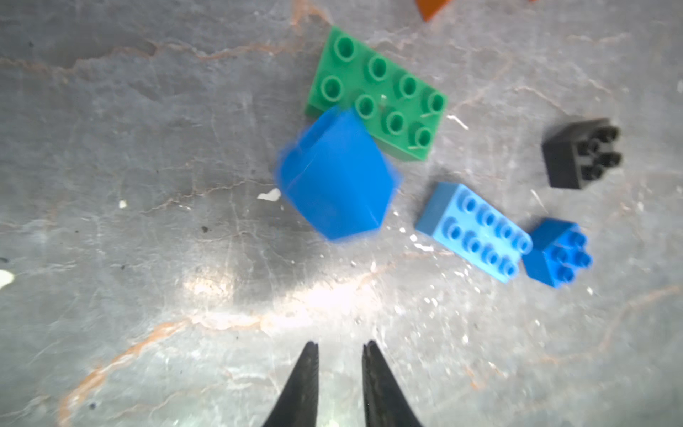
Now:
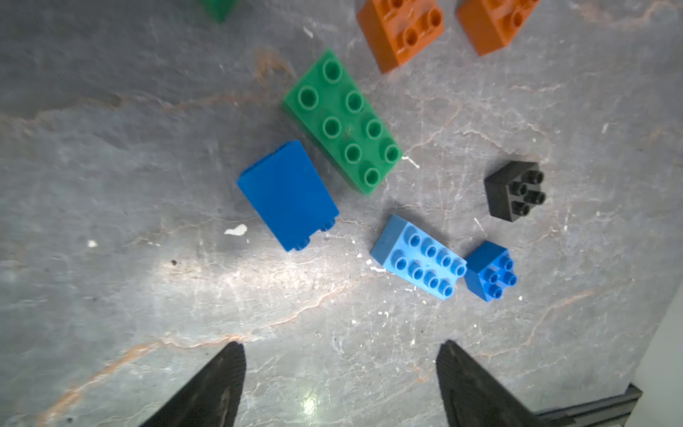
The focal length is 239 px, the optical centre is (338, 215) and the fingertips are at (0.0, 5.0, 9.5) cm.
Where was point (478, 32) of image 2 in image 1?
out of view
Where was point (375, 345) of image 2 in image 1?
[422, 339]
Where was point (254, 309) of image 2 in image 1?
[288, 287]
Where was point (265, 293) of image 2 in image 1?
[300, 269]
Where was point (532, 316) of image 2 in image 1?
[605, 314]
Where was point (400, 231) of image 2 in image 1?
[452, 196]
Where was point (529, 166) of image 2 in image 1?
[597, 124]
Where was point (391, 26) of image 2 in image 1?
out of view
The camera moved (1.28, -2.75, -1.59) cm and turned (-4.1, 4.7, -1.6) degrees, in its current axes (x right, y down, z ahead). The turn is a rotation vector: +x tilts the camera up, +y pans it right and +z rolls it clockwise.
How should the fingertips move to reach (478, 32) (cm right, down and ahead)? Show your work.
In image 1: out of view, so can't triangulate
Estimated depth ≈ 14.4 cm
Right of the camera ≈ 8.4 cm
Down from the camera ≈ -10.4 cm
From the fingertips = (right, down, depth) - fingertips = (8.4, -10.4, 14.4) - (0.0, 5.0, 9.5) = (8.4, -15.4, 4.9) cm
If I closed now, would that point be between the fingertips? no
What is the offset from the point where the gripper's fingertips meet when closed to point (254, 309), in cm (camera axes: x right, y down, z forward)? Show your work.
In image 1: (288, 287)
Lens distortion: small
Without the rotation = (288, 287) rotated by (4.1, -4.7, 1.6) degrees = (266, 268)
Disparity in y = 268 - 309 = -41 px
Pixels from centre = 268 - 215 = 53 px
Depth = (focal length * move down - pixels from centre * move ahead) / disparity = (239 * (-2.75) - 53 * (-1.59)) / (-41) = (-657.25 - (-84.27)) / (-41) = -572.98 / (-41) = 14.0 cm
Right of the camera ≈ -4.9 cm
Down from the camera ≈ 5.1 cm
From the fingertips = (right, down, depth) - fingertips = (-4.9, 5.1, 14.0) - (0.0, 5.0, 9.5) = (-4.9, 0.1, 4.5) cm
If I closed now, would that point be between the fingertips? no
